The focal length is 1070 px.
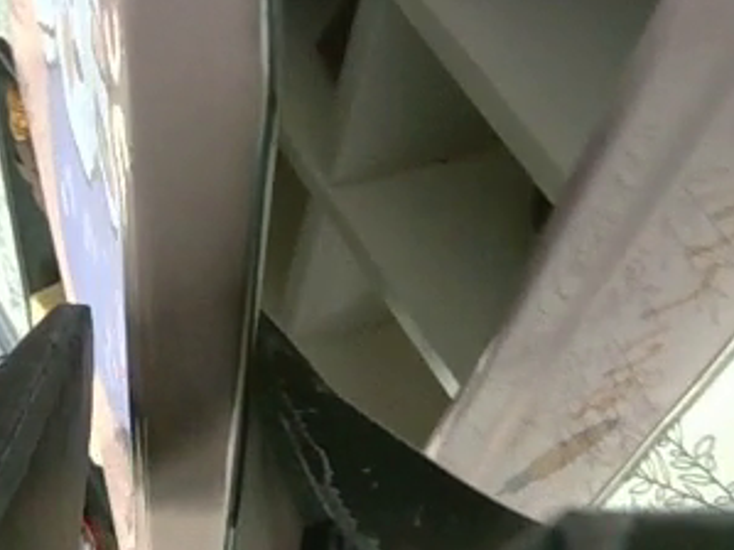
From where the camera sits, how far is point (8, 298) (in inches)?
33.35

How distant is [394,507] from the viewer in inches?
3.13

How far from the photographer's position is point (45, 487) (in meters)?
0.094

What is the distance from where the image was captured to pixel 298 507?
7.9cm

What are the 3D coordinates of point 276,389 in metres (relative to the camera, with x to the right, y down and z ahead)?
(-0.009, 0.011, 0.107)

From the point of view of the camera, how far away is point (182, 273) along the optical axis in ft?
0.347

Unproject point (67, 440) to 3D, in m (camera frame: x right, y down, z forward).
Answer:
(-0.032, 0.018, 0.112)

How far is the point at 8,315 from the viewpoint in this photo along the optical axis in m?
0.873

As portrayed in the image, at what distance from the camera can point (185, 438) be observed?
123 mm

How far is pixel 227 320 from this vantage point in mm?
112

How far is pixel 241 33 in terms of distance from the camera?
0.299 ft

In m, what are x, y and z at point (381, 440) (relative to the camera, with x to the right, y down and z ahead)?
(0.001, 0.014, 0.095)
